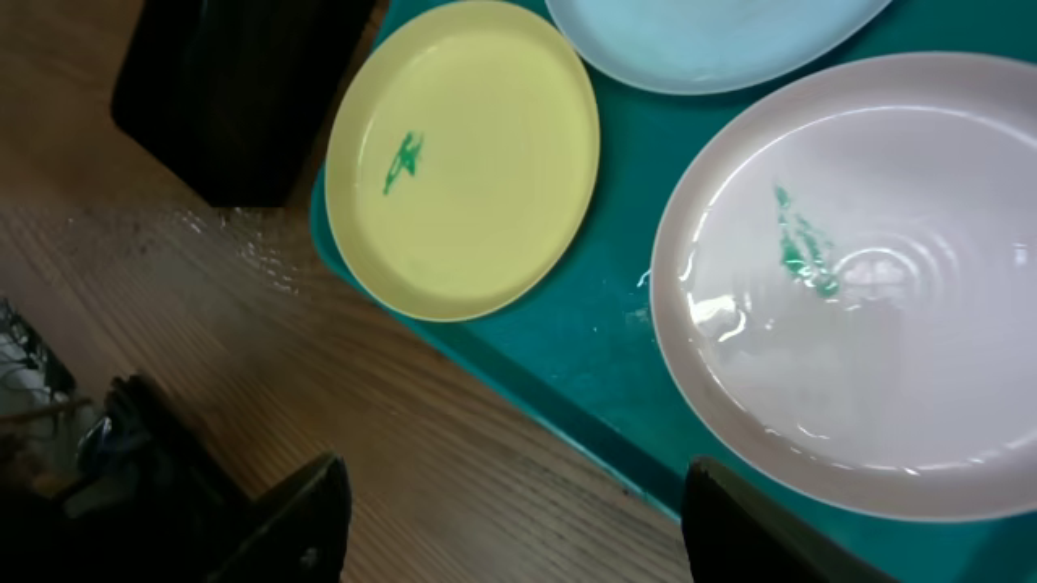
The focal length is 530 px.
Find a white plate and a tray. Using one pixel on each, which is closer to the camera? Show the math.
White plate: at (844, 258), depth ≈ 23.1 cm
Tray: at (563, 350), depth ≈ 29.2 cm
Comparison: 23.1 < 29.2
Closer to the camera: white plate
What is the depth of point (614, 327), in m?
0.279
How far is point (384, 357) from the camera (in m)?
0.349
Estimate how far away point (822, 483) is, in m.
0.224
